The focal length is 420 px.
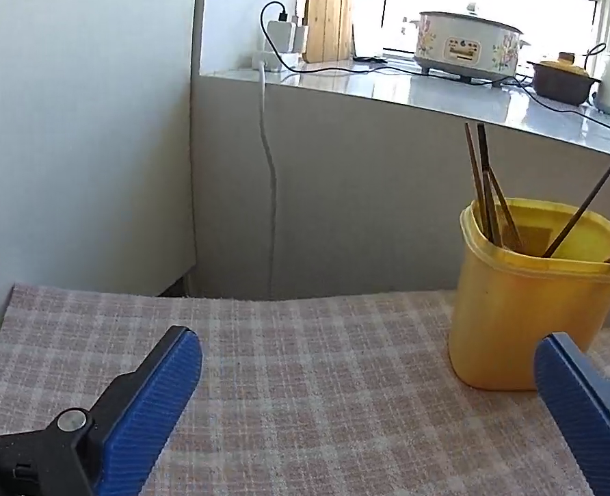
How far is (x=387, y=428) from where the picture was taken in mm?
300

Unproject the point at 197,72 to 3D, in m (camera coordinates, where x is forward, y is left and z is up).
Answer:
(0.555, 0.159, 0.246)

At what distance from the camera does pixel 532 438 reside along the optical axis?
0.913 feet

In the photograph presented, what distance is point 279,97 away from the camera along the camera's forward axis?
0.520m

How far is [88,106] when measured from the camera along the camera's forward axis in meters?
0.412

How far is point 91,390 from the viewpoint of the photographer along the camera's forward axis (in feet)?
0.994

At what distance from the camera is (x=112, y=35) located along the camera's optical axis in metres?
0.403

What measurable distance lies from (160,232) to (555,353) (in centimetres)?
58.8

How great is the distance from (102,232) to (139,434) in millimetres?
476

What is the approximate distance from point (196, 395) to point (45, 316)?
18.4 cm

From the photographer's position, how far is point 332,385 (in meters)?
0.337

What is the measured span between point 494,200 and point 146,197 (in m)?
0.443

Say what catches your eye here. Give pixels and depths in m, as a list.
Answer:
- yellow plastic tub (526,310): 0.271 m
- checked cloth (327,433): 0.295 m

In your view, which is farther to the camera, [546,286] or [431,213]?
[431,213]

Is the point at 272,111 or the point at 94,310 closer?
the point at 94,310

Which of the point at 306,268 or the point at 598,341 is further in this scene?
the point at 306,268

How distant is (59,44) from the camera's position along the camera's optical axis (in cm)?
34.2

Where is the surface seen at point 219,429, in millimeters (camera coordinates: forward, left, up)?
(291, 66, -135)
